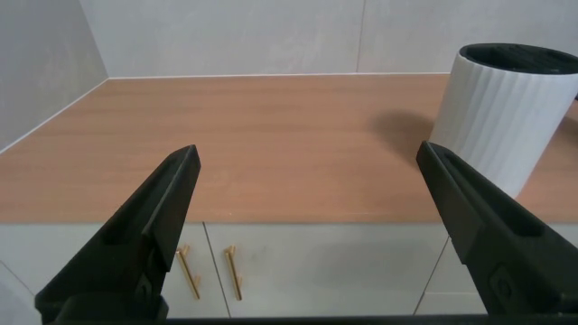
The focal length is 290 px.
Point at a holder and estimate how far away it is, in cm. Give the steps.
Location: (501, 107)
Edges: (450, 72), (553, 132)
Size in pixels = sqrt((553 - 450)**2 + (132 - 72)**2) = 119 px
True size ~ 13.7 cm
Depth = focal length * true size / size in pixels = 290 * 13.7 / 119 = 33.4 cm
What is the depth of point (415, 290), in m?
0.53
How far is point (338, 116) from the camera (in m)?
0.62
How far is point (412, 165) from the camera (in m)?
0.47
